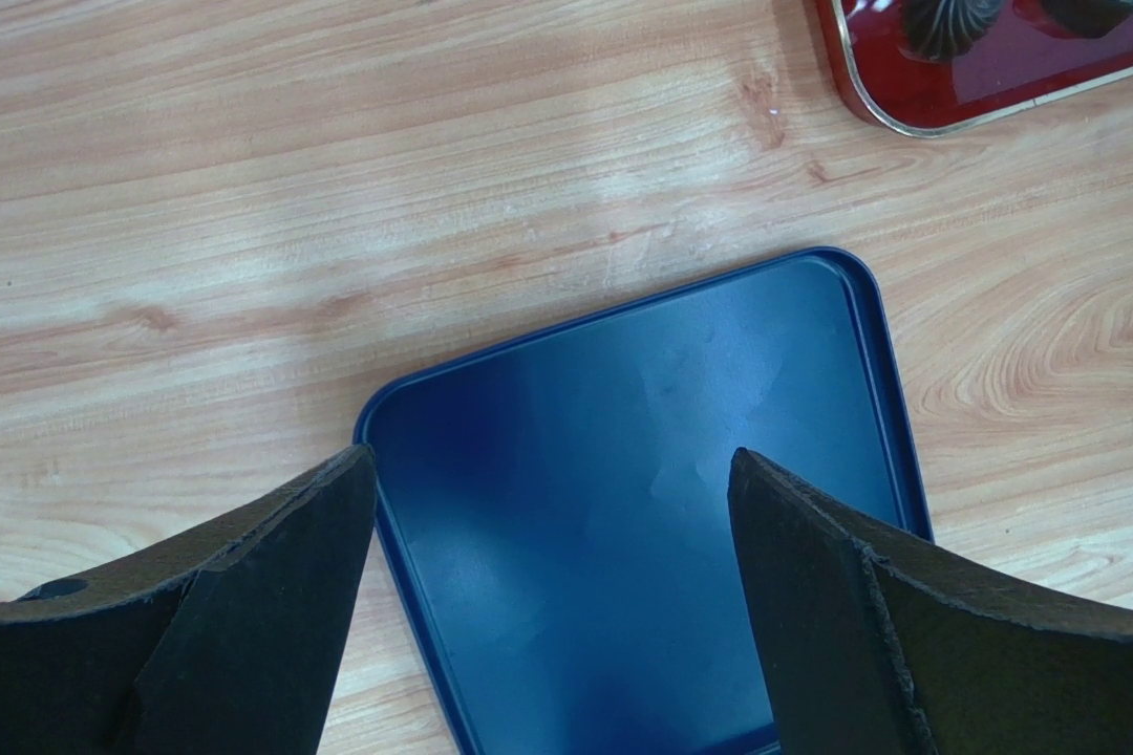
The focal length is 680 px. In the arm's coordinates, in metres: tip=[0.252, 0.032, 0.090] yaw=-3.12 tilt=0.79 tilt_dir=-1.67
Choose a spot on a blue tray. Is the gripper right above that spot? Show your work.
Blue tray: at (557, 441)
Going straight down, the gripper lands at: (521, 416)
Gap right in the picture ≈ 0.013 m
Gap up in the picture ≈ -0.009 m
Picture right, in the arm's axes = (cos(yaw), sin(yaw)) = (cos(-3.12), sin(-3.12)) = (-1.000, -0.022)
Picture up, in the arm's axes = (-sin(yaw), cos(yaw)) = (0.022, -1.000)
Move = gap right · picture right + gap up · picture up = 0.013 · (-1.000, -0.022) + (-0.009) · (0.022, -1.000) = (-0.013, 0.009) m
Goal = tip + move = (0.252, 0.032) + (-0.013, 0.009) = (0.239, 0.041) m
Length of the move = √((-0.013)² + 0.009²) = 0.016 m
Lined up (within 0.02 m)? 0.016 < 0.02, so yes
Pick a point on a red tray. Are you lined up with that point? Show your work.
Red tray: at (1028, 64)
Going straight down, the gripper lands at: (521, 416)
Gap right in the picture ≈ 0.182 m
Gap up in the picture ≈ 0.127 m
Picture right, in the arm's axes = (cos(yaw), sin(yaw)) = (cos(-3.12), sin(-3.12)) = (-1.000, -0.022)
Picture up, in the arm's axes = (-sin(yaw), cos(yaw)) = (0.022, -1.000)
Move = gap right · picture right + gap up · picture up = 0.182 · (-1.000, -0.022) + 0.127 · (0.022, -1.000) = (-0.179, -0.131) m
Goal = tip + move = (0.252, 0.032) + (-0.179, -0.131) = (0.073, -0.099) m
Length of the move = √((-0.179)² + (-0.131)²) = 0.222 m
Lined up (within 0.02 m)? 0.222 ≥ 0.02, so no
